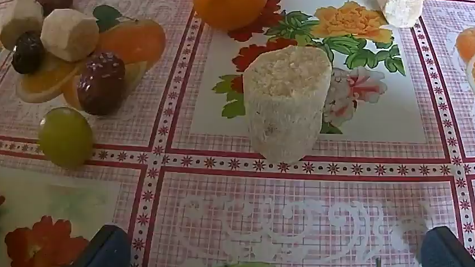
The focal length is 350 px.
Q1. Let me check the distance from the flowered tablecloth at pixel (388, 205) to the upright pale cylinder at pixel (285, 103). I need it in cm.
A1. I'd say 5.4cm.

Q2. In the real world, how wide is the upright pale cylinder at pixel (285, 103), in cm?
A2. About 2.5cm.

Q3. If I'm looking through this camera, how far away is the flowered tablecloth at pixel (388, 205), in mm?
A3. Roughly 118mm from the viewpoint.

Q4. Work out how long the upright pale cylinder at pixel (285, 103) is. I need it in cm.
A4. Probably 4.2cm.

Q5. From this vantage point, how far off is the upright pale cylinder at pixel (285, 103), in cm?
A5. Somewhere near 10.3cm.

